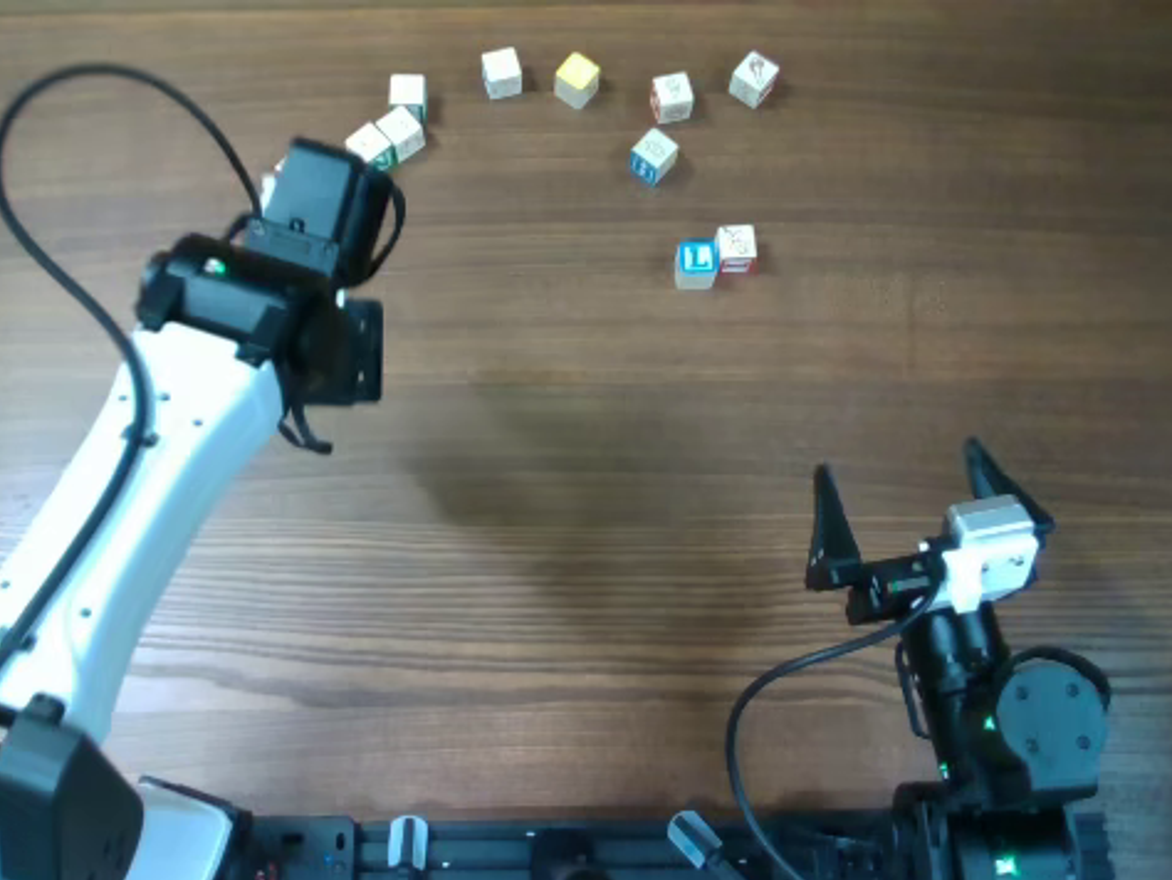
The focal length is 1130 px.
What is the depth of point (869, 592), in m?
0.68
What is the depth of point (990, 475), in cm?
71.5
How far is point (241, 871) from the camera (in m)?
0.70
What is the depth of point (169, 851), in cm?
60.6
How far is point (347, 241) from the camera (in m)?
0.59
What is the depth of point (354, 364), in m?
0.70
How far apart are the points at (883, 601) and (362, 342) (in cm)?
35.3
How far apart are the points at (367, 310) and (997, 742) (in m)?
0.43
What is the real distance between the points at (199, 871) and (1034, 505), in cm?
54.6
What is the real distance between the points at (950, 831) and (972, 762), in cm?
4.1
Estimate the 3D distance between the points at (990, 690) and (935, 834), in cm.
9.8
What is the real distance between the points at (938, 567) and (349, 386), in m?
0.37
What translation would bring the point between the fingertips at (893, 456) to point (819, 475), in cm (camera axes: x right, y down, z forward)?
-5.0, 1.3, -0.4
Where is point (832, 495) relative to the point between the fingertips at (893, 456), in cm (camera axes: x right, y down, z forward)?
-4.8, 2.5, -2.4
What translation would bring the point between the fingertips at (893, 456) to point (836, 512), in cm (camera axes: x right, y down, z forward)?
-4.7, 3.5, -3.4
